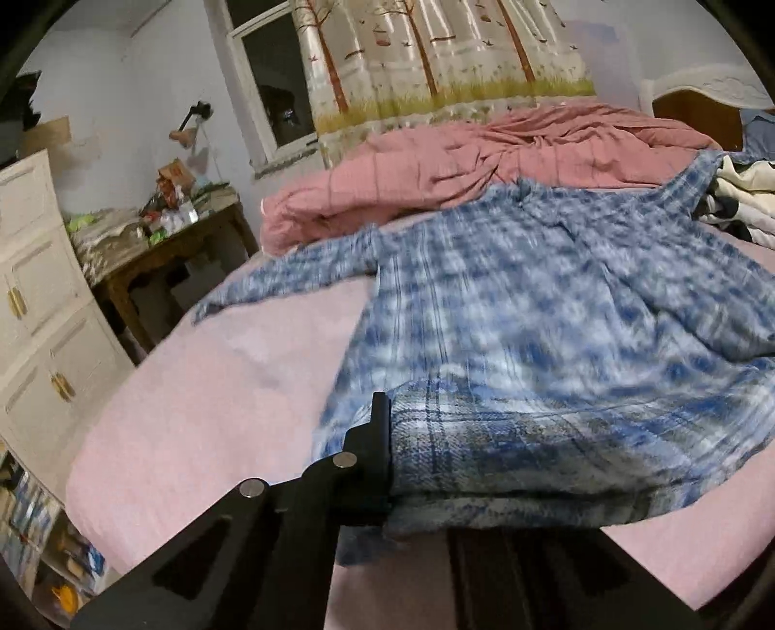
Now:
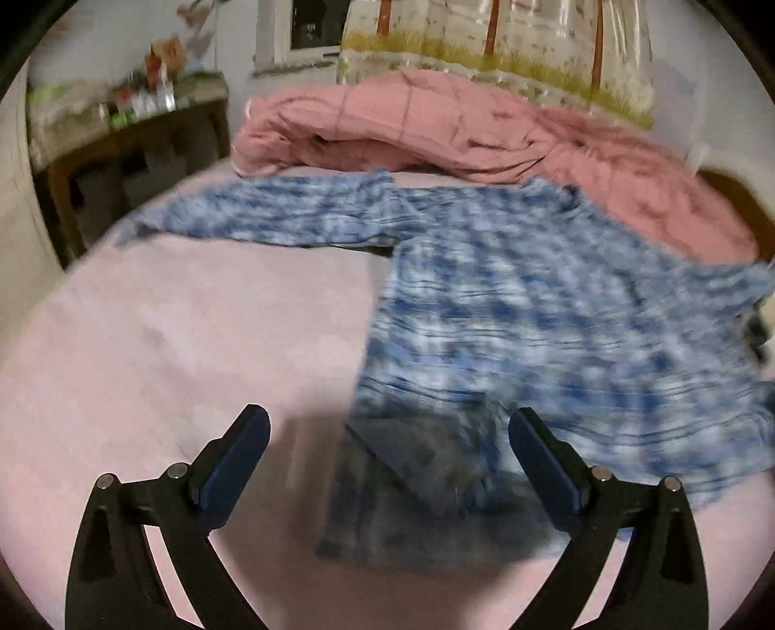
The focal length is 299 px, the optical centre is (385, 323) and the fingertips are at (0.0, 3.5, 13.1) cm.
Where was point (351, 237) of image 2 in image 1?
[351, 270]
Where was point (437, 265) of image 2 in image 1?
[406, 267]
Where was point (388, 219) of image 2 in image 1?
[375, 253]
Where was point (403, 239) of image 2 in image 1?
[380, 260]
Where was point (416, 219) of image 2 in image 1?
[392, 247]
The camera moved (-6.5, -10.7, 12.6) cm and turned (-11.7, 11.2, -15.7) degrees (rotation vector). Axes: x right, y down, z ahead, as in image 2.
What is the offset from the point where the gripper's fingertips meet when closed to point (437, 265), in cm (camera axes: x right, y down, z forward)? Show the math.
In image 1: (406, 267)
Lens distortion: small
With the camera's turn undone = (406, 267) rotated by (11.7, -11.2, 15.7) degrees = (371, 201)
Shift in x = 371 - 437 = -66 px
Pixels from centre = 371 - 385 = -14 px
Depth = (focal length * move right - pixels from centre * move ahead) / shift = (299 * (-6.5) - (-14) * 12.6) / (-66) = (-1943.5 - (-176.4)) / (-66) = -1767.1 / (-66) = 26.8 cm
Right of the camera ≈ 4.8 cm
Down from the camera ≈ -5.4 cm
Offset = (right, down, depth) - fingertips = (4.8, -5.4, 26.8) - (0.0, 3.5, 13.1) = (4.8, -8.9, 13.7) cm
If I closed now, would that point be between the fingertips? no
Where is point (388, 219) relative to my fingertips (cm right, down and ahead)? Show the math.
In image 1: (375, 253)
Lens distortion: small
With the camera's turn undone = (375, 253) rotated by (11.7, -11.2, 15.7) degrees = (343, 174)
Shift in x = 343 - 388 = -45 px
Pixels from centre = 343 - 385 = -42 px
Depth = (focal length * move right - pixels from centre * move ahead) / shift = (299 * (-6.5) - (-42) * 12.6) / (-45) = (-1943.5 - (-529.2)) / (-45) = -1414.3 / (-45) = 31.4 cm
Right of the camera ≈ 0.4 cm
Down from the camera ≈ -11.4 cm
Offset = (right, down, depth) - fingertips = (0.4, -11.4, 31.4) - (0.0, 3.5, 13.1) = (0.4, -14.9, 18.3) cm
If I closed now, would that point be between the fingertips? no
